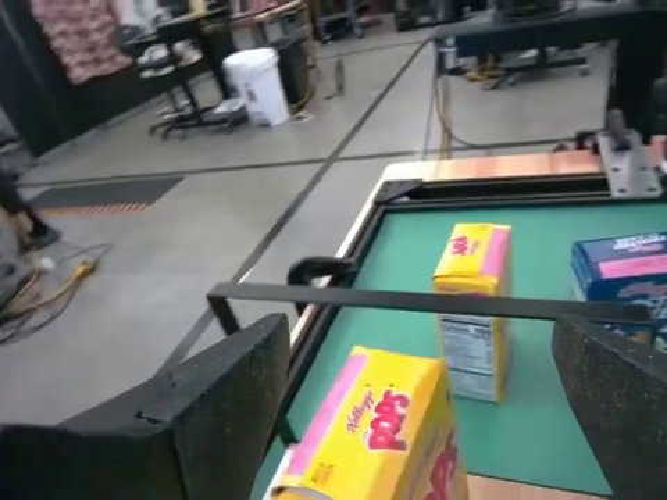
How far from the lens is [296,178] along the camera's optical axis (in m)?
3.019

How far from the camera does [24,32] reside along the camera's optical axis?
4.622 metres

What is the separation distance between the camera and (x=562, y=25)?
2.498ft

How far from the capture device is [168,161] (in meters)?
3.938

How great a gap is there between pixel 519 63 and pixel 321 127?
5.570 ft

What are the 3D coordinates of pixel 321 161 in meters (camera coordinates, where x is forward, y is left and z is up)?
(3.159, 0.072, 0.612)

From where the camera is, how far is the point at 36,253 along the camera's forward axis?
2.980 m

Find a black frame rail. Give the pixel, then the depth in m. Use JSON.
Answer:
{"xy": [418, 300], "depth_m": 0.189}

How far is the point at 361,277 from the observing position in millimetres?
510

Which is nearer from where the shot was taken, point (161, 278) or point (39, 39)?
point (161, 278)

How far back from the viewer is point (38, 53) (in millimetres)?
4726

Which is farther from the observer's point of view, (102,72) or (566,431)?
(102,72)

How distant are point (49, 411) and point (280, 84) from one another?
10.264 feet

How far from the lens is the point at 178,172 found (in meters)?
3.660

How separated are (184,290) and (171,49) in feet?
8.919

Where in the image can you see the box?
[377,425]

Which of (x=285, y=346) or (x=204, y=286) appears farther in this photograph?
(x=204, y=286)

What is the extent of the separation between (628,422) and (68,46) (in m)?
5.946

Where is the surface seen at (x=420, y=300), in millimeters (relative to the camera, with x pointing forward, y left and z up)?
(189, -37, -22)
